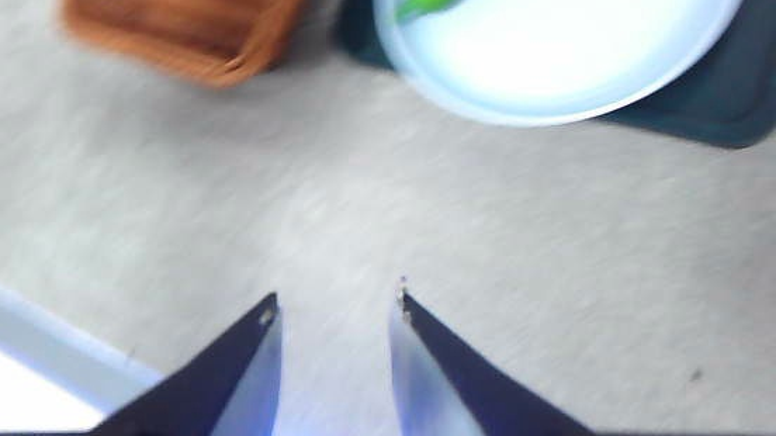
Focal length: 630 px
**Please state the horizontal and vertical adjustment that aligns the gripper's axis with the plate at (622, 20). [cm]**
Right 16.3 cm, up 2.9 cm.

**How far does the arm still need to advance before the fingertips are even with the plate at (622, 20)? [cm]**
25.8 cm.

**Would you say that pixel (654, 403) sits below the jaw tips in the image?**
Yes.

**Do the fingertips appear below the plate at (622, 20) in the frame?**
Yes.

